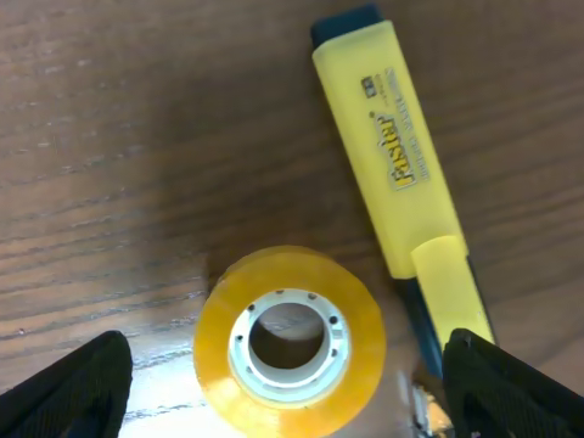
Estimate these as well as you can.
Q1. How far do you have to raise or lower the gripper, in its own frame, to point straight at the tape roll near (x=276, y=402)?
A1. down: 0.024 m

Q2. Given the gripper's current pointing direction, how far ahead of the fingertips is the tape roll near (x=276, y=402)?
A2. 0.009 m

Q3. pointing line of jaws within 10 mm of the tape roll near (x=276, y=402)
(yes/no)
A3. no

